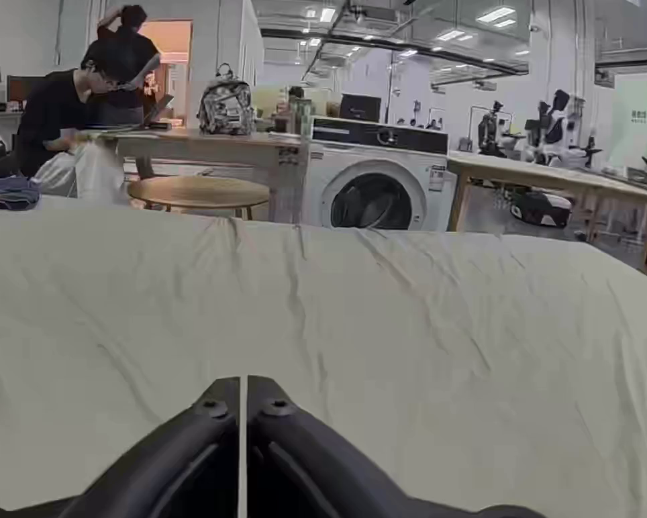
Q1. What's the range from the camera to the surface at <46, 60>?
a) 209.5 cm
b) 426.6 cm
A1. b) 426.6 cm

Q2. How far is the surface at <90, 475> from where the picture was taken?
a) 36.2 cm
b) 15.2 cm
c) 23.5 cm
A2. c) 23.5 cm

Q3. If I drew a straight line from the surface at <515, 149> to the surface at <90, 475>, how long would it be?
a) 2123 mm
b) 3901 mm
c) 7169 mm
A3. c) 7169 mm

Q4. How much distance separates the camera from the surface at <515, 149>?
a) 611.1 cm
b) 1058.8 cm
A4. a) 611.1 cm

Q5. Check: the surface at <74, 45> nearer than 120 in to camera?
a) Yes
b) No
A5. b) No

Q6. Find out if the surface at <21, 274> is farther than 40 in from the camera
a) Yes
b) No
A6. b) No

